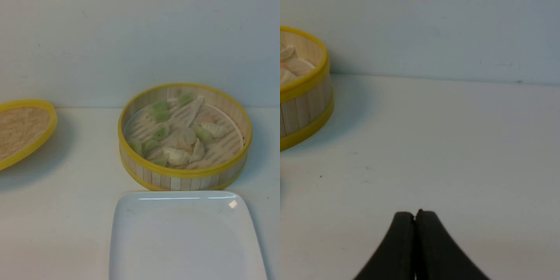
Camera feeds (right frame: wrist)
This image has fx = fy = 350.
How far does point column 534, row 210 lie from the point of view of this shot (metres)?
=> About 0.346 metres
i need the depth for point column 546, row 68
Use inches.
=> About 23.1 inches
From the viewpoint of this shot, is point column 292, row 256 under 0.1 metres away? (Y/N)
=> N
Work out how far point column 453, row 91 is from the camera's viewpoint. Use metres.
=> About 0.555 metres
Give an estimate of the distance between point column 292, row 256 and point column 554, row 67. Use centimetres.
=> About 48.9 centimetres
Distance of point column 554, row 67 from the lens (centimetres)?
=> About 58.5 centimetres
